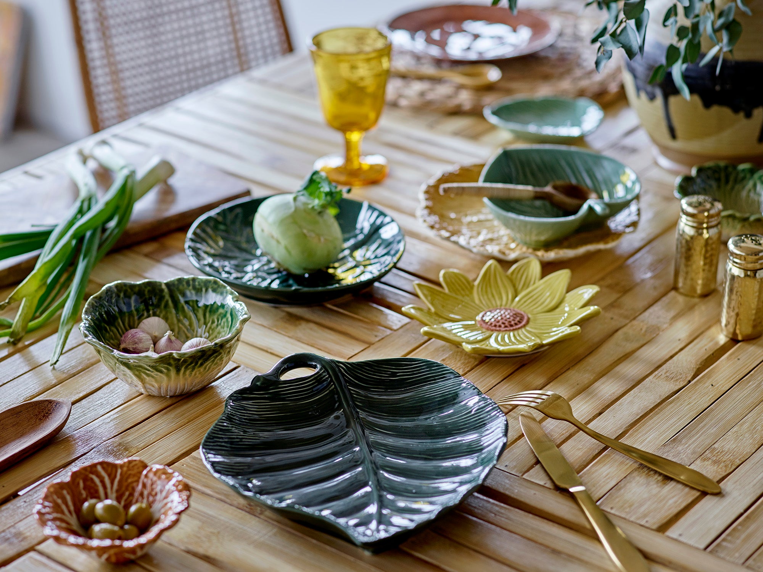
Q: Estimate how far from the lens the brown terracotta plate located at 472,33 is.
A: roughly 1.85m
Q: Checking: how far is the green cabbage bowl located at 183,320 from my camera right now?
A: roughly 1.14m
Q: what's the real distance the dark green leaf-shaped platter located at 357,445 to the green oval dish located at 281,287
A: roughly 0.24m
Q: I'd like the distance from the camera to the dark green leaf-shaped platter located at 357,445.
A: roughly 1.02m
